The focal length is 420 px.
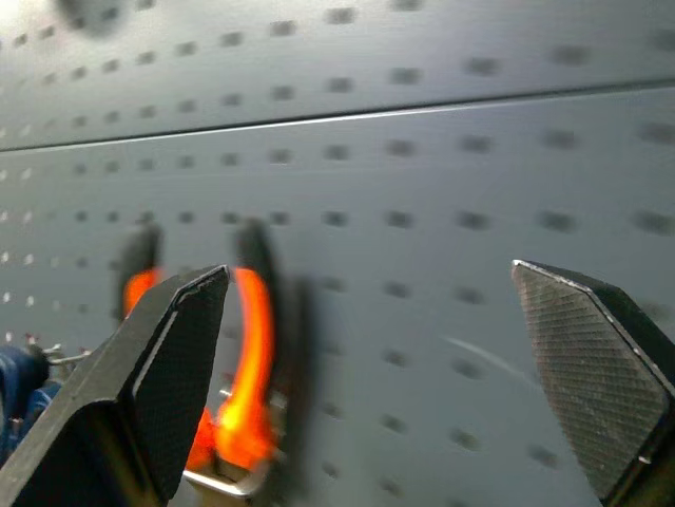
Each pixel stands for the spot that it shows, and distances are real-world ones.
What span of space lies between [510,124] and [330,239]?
80 mm

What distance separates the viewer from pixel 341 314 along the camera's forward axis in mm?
174

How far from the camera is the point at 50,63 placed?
0.856ft

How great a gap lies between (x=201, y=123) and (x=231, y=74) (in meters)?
0.028

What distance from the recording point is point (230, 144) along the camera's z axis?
0.197 metres

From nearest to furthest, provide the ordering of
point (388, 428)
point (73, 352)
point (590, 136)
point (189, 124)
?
point (590, 136) → point (388, 428) → point (189, 124) → point (73, 352)

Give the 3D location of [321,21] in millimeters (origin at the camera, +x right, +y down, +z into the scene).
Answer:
(-5, -98, 175)

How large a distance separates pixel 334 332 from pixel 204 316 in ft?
0.320

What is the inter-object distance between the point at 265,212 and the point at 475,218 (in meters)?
0.091

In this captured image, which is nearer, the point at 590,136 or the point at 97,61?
the point at 590,136

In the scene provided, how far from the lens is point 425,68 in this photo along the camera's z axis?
157mm

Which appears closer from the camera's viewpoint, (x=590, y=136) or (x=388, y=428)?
(x=590, y=136)

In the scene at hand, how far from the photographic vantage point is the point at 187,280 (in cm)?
8.4

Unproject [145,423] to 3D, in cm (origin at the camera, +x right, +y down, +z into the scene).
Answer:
(-2.8, 2.5, 6.2)

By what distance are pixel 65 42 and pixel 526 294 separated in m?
0.295

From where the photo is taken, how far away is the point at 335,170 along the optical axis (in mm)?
173

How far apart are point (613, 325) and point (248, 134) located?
164 millimetres

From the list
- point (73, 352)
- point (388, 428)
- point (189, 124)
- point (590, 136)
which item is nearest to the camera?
point (590, 136)

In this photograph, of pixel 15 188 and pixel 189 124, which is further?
pixel 15 188

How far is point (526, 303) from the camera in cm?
9.8

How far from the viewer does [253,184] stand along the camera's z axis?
0.629 feet

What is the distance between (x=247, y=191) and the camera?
0.634 ft

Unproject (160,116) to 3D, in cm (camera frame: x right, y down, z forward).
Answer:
(-9.1, -7.2, 21.9)
